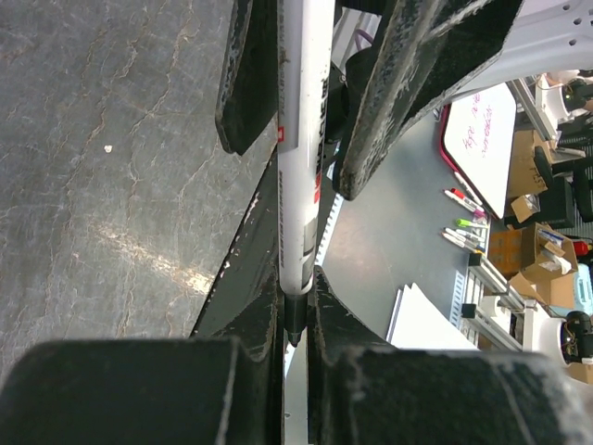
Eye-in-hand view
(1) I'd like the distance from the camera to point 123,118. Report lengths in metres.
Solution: The depth is 0.338 m.
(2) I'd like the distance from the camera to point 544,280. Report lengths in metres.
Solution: The depth is 2.485 m.
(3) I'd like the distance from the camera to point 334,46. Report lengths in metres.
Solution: The depth is 0.563 m.
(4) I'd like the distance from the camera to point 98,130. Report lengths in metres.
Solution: The depth is 0.323 m.
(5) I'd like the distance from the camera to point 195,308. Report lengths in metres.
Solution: The depth is 0.361 m.
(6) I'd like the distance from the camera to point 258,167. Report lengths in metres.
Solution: The depth is 0.436 m.
